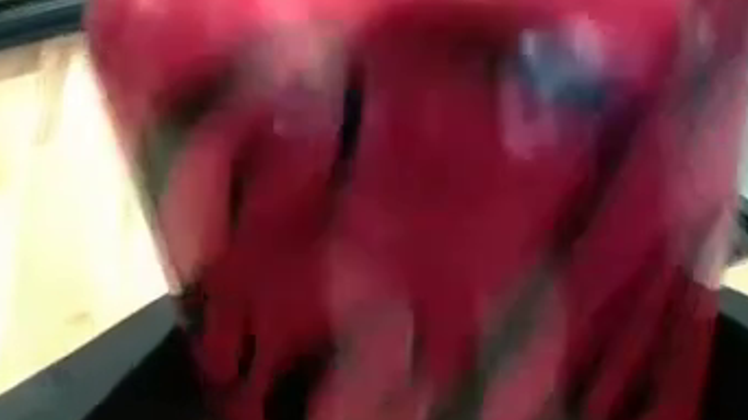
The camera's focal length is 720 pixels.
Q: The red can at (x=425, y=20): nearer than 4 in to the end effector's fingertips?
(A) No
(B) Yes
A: B
